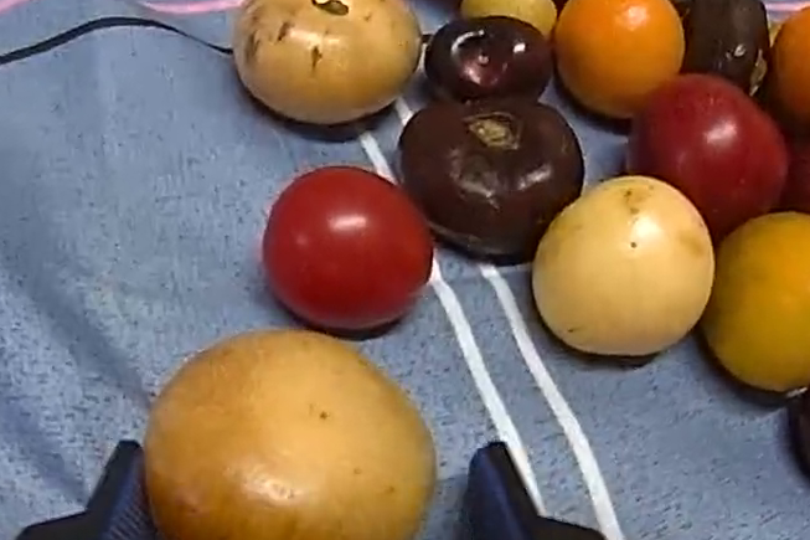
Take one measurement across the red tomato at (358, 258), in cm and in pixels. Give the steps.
True span ≈ 3.2 cm
Opposite edges: (269, 213), (422, 290)
Span in pixels = √((422 − 269)² + (290 − 213)²) = 171 px
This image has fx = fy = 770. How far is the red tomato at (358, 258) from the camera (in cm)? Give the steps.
Depth = focal length × true span ÷ span in pixels = 770 × 3.2 ÷ 171 = 14.4 cm
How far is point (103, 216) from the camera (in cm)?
15.8
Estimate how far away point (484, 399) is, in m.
0.14
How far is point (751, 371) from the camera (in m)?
0.14
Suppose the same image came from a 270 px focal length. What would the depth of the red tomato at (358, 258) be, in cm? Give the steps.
Depth = focal length × true span ÷ span in pixels = 270 × 3.2 ÷ 171 = 5.1 cm
